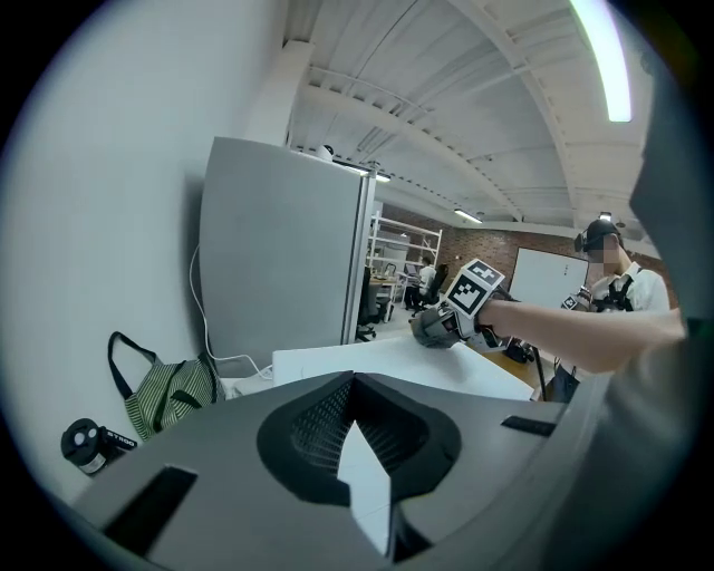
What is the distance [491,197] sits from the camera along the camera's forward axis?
9.854ft

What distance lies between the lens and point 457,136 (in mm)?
1713

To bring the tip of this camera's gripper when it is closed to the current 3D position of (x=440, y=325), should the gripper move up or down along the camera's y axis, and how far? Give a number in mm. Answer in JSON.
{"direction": "down", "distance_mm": 35}

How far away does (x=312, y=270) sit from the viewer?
1.902 ft

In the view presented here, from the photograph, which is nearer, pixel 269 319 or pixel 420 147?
pixel 269 319

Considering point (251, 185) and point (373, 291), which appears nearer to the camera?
point (251, 185)

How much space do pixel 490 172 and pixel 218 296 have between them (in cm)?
387.3

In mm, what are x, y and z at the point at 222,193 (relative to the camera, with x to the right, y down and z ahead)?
(-394, -257, 381)

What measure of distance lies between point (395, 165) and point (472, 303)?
3402 millimetres

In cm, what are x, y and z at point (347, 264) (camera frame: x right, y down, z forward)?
(-3.8, -6.3, 64.5)

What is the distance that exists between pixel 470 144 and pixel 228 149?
9.743 ft

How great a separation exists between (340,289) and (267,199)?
16.03 inches

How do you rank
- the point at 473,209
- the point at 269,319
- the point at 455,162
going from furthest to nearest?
the point at 473,209, the point at 455,162, the point at 269,319

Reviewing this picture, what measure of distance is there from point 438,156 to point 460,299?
3129 mm

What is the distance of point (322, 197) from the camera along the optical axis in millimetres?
537

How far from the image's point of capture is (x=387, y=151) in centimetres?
239.8

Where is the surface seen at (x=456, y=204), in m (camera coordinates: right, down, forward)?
(2.609, -2.011, 3.820)

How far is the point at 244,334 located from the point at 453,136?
10.137 feet

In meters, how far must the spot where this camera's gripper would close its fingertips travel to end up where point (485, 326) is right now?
0.256

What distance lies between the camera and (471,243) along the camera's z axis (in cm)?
444.5

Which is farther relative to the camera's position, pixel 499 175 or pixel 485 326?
pixel 499 175

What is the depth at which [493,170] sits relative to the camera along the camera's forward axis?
2.128 metres

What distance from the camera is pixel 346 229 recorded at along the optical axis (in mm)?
610

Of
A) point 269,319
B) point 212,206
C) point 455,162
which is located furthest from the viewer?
point 455,162

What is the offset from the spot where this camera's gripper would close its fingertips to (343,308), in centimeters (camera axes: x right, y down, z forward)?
(-6.5, 5.7, 55.9)

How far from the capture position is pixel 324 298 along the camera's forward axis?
620 mm

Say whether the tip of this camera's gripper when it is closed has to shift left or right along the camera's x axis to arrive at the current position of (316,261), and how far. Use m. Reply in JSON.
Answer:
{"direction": "left", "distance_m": 0.152}
